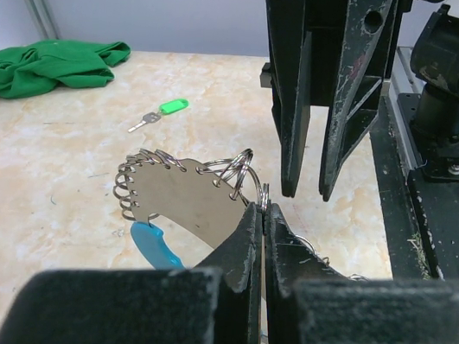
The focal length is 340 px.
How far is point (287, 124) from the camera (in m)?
0.16
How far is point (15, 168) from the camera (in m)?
0.41
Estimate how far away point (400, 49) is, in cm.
68.1
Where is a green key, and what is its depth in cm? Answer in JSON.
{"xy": [178, 104], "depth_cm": 52.2}
